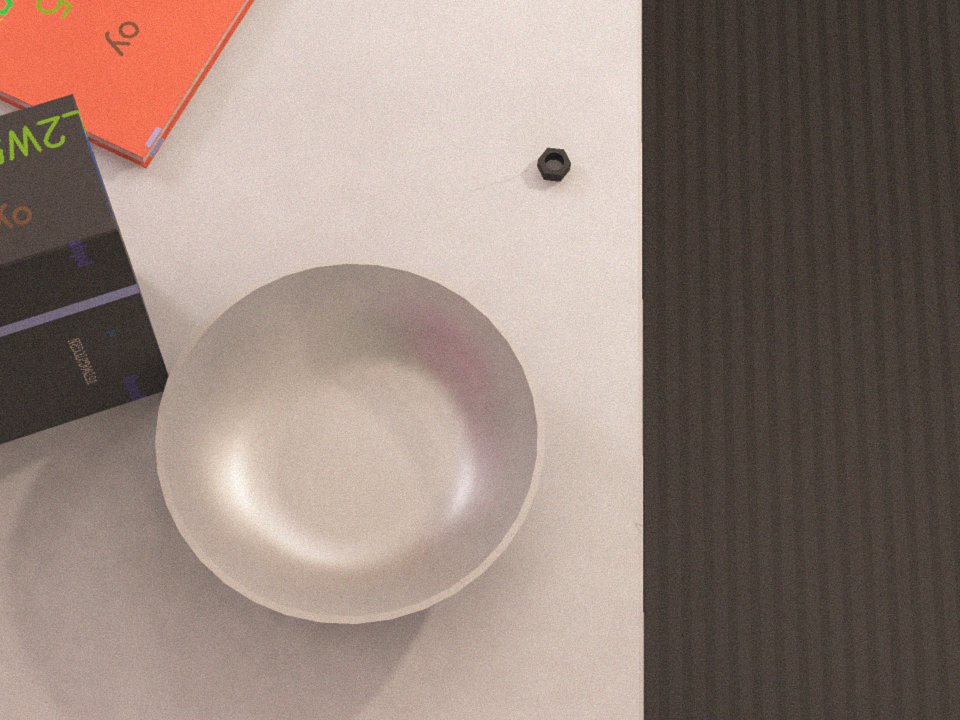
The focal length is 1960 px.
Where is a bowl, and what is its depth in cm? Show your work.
Location: (350, 440)
Opposite edges: (155, 440), (544, 440)
Size in pixels = 544 − 155 = 389 px
True size ≈ 15.3 cm
Depth = focal length × true size / size in pixels = 1960 × 15.3 / 389 = 77.1 cm
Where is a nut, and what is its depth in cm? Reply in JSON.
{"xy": [557, 156], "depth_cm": 86.3}
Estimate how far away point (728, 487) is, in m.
1.493
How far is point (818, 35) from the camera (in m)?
1.644
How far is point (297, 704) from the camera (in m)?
0.773
